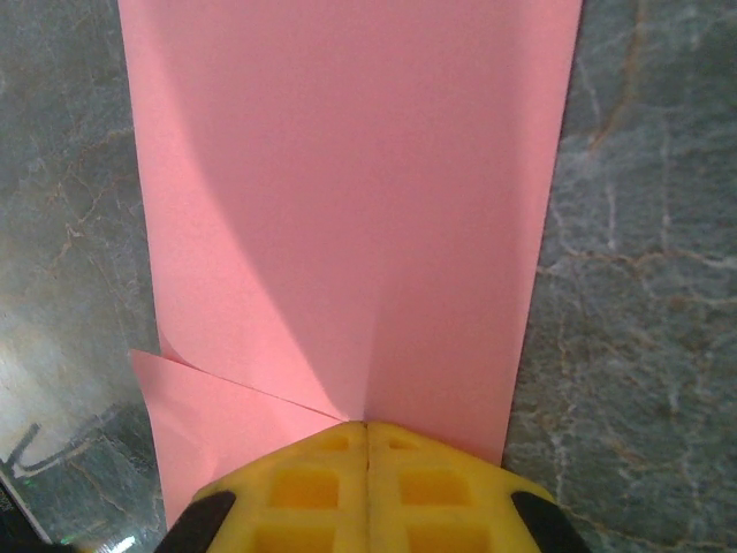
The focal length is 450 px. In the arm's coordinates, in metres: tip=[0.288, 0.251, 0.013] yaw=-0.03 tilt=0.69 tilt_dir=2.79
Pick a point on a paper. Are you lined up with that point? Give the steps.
Paper: pixel (347, 158)
Spot straight below the gripper: (374, 442)
Error right in the picture ≈ -0.005 m
Error up in the picture ≈ 0.058 m
Picture right, in the arm's axes = (cos(yaw), sin(yaw)) = (cos(-0.03), sin(-0.03)) = (1.000, -0.030)
Picture up, in the arm's axes = (-sin(yaw), cos(yaw)) = (0.030, 1.000)
Move = error right × picture right + error up × picture up = -0.005 × (1.000, -0.030) + 0.058 × (0.030, 1.000) = (-0.003, 0.058) m
Target = tip + move = (0.288, 0.251) + (-0.003, 0.058) = (0.285, 0.309) m
Length of the move = √((-0.003)² + 0.058²) = 0.058 m
Lined up (within 0.02 m)? 0.058 ≥ 0.02, so no
